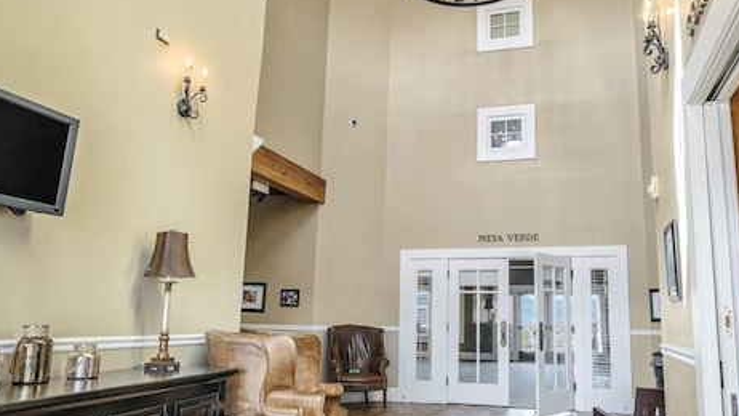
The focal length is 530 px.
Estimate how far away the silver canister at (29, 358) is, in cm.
226.0
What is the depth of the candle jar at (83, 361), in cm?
245.9
